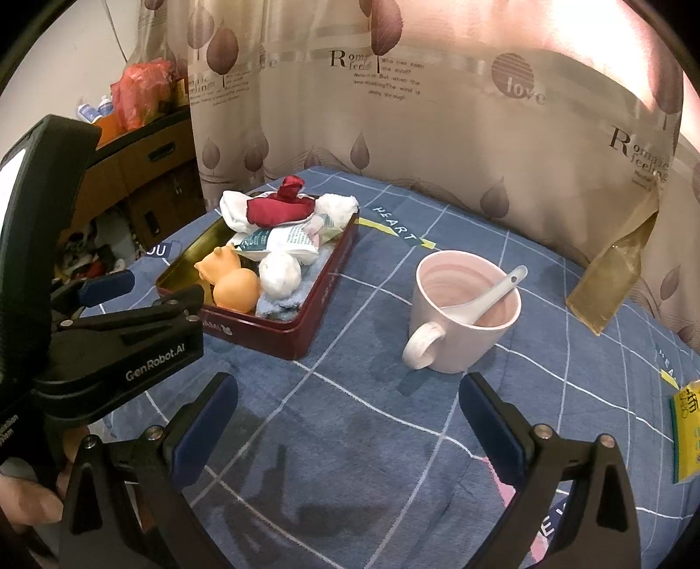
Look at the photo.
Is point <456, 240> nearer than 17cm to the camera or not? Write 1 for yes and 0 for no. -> 0
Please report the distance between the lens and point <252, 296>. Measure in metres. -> ~0.250m.
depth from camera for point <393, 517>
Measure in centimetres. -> ~13.7cm.
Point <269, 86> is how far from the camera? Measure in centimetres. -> ~44.8cm.
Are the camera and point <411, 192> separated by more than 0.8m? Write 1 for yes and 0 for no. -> 0
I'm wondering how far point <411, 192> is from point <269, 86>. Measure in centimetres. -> ~40.6cm.
